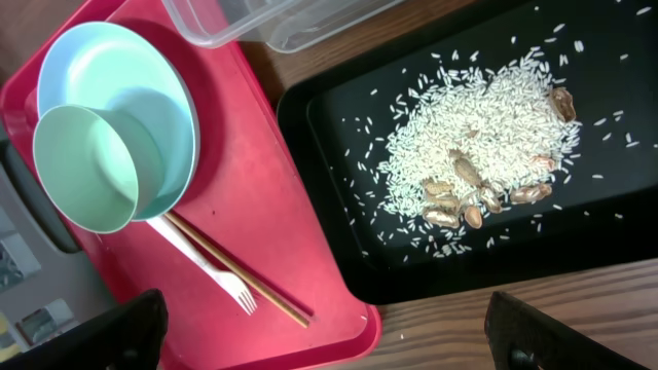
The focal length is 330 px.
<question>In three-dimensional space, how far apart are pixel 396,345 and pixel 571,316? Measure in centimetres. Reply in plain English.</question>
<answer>The distance of pixel 396,345 from pixel 571,316 is about 15.2 cm.</answer>
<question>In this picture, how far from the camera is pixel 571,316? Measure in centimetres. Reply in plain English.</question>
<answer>The distance between the lens and pixel 571,316 is 27.0 cm.</answer>
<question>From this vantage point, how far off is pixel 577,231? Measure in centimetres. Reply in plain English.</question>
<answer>From the lens, pixel 577,231 is about 24.8 cm away.</answer>
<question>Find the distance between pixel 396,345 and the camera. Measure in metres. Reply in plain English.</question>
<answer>The camera sees pixel 396,345 at a depth of 0.326 m.</answer>
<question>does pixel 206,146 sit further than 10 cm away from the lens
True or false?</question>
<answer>true</answer>
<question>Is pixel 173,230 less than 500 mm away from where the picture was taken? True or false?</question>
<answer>true</answer>
